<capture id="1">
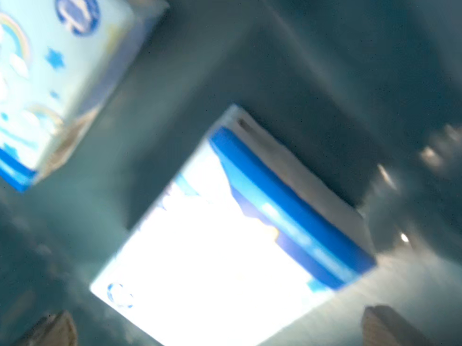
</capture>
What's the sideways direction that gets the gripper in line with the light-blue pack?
Left.
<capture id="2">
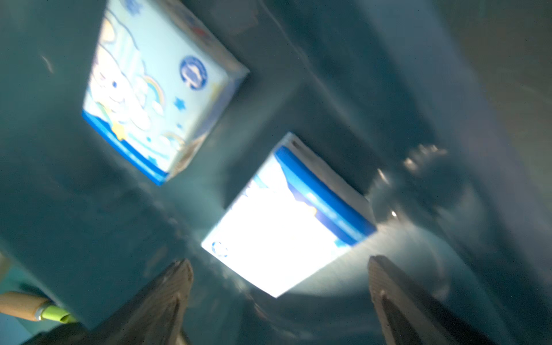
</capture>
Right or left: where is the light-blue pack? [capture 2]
Left.
